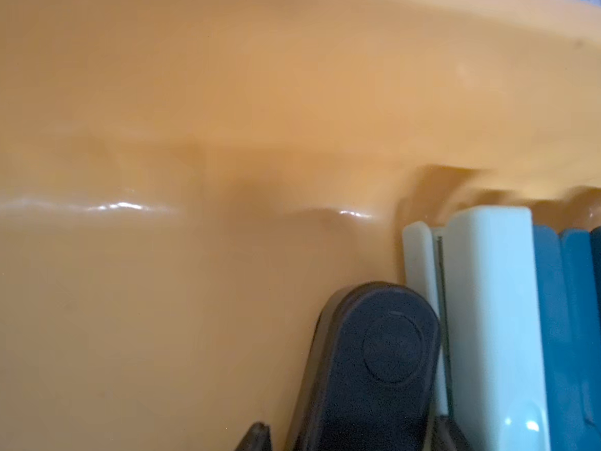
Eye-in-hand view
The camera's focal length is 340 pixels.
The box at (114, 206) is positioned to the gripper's left.
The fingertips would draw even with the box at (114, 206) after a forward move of 2.5cm.
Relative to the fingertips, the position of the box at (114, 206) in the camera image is higher.
